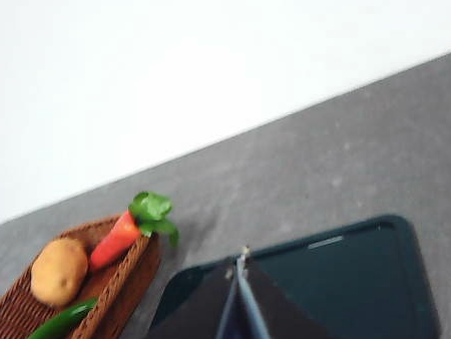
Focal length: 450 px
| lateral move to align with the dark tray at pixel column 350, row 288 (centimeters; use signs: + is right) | 9.6 |
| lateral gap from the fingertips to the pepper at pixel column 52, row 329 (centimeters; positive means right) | -20.2 |
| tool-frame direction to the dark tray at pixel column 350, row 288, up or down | down |
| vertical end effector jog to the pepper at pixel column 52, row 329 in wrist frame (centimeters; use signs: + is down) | 25.9 |
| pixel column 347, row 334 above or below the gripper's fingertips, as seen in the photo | below |
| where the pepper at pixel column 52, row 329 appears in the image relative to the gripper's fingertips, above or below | below |
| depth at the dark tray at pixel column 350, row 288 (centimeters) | 38.6 |
